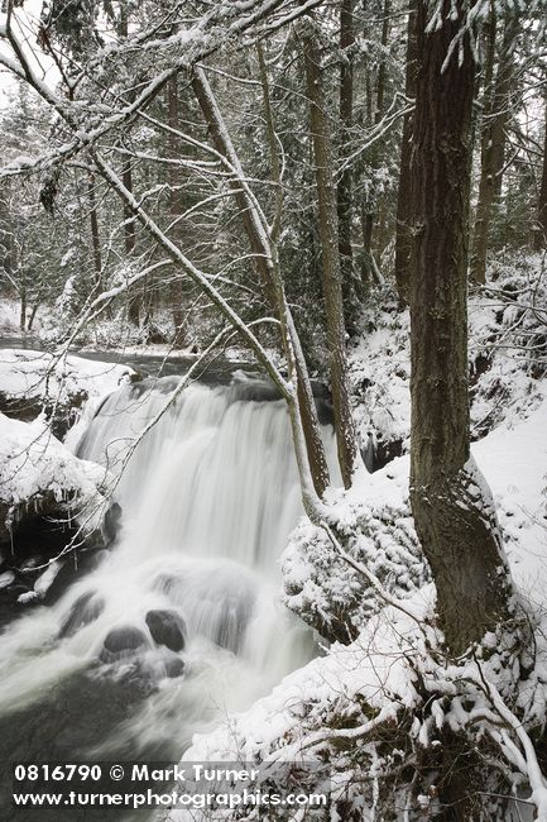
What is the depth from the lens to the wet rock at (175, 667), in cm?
659.8
